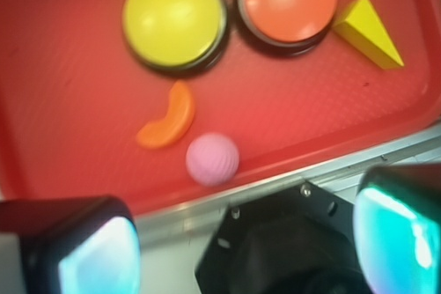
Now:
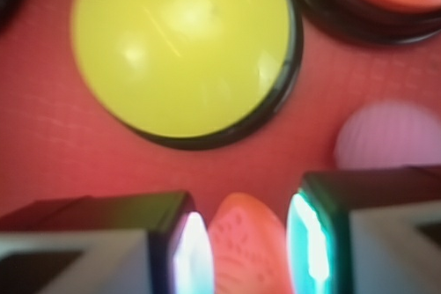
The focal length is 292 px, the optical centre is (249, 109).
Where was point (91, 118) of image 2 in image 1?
[110, 46]
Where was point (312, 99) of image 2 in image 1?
[227, 71]
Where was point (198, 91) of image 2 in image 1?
[171, 45]
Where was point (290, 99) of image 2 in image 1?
[216, 67]
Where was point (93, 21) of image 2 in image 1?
[134, 0]
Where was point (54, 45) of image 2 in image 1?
[101, 2]
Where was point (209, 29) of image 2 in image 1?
[183, 20]
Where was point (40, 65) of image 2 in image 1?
[90, 10]
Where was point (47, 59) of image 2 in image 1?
[95, 8]
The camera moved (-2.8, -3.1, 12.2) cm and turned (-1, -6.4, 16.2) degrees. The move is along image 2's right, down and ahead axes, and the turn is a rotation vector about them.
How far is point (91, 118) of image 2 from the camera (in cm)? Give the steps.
In image 1: (110, 46)
Lens distortion: small
With the camera's turn undone = (110, 46) rotated by (1, 6.4, -16.2) degrees = (135, 79)
Parallax in x = 135 - 91 = 44 px
Pixels from centre = 135 - 249 = -114 px
Depth = (focal length × move right - pixels from centre × move ahead) / parallax = (292 × (-2.8) - (-114) × 12.2) / 44 = (-817.6 - (-1390.8)) / 44 = 573.2 / 44 = 13.0 cm
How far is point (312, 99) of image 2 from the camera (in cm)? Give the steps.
In image 1: (227, 71)
Lens distortion: small
With the camera's turn undone = (227, 71) rotated by (1, 6.4, -16.2) degrees = (249, 69)
Parallax in x = 249 - 312 = -63 px
Pixels from centre = 249 - 249 = 0 px
Depth = (focal length × move right - pixels from centre × move ahead) / parallax = (292 × (-2.8) - 0 × 12.2) / (-63) = (-817.6 - 0) / (-63) = -817.6 / (-63) = 13.0 cm
